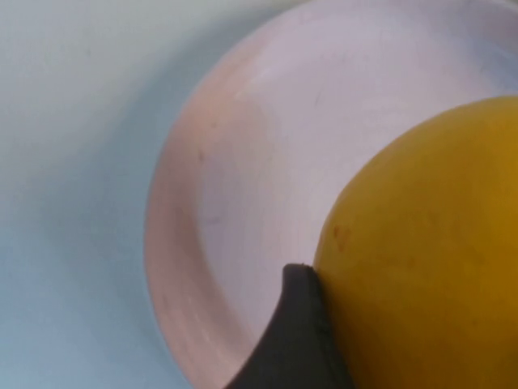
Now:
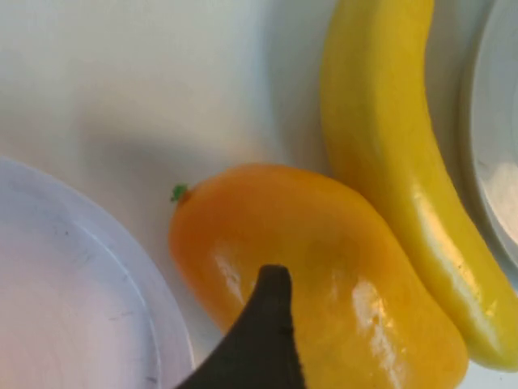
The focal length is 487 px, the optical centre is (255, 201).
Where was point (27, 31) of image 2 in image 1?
out of view
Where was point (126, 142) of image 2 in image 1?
out of view
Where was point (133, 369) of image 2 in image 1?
out of view
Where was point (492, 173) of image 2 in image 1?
out of view
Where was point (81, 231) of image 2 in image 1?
[498, 64]
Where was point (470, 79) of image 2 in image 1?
out of view
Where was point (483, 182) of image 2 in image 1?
out of view
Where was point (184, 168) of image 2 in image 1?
out of view
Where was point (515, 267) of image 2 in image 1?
out of view
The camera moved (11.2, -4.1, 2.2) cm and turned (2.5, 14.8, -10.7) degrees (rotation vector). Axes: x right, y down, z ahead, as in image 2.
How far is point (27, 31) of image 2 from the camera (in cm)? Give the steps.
Same point in image 1: out of view, so can't triangulate
Estimated depth ≈ 17.6 cm
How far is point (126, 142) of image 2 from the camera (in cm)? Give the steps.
Same point in image 1: out of view, so can't triangulate
Estimated depth ≈ 18.7 cm
